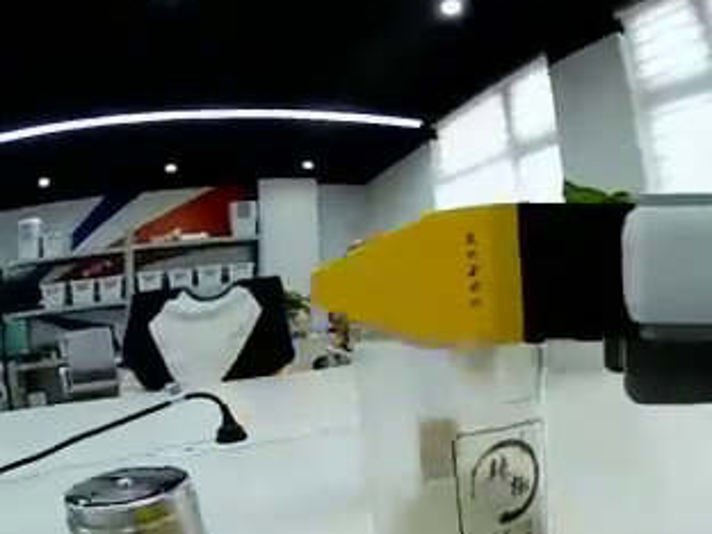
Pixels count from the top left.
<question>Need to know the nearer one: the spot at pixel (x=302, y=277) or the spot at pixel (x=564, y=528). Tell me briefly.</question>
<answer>The spot at pixel (x=564, y=528) is closest.</answer>
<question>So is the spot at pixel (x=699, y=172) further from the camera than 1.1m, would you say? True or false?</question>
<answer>True.</answer>
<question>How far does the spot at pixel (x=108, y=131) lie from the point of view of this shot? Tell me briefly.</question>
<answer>Roughly 4.3m from the viewpoint.</answer>
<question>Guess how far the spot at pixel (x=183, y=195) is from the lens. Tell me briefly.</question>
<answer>Approximately 5.3m.</answer>
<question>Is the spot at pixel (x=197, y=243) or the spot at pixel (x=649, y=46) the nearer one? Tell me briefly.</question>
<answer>The spot at pixel (x=649, y=46) is nearer the lens.</answer>
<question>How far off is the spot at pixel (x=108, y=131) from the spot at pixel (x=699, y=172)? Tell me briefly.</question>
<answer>About 4.9m apart.</answer>
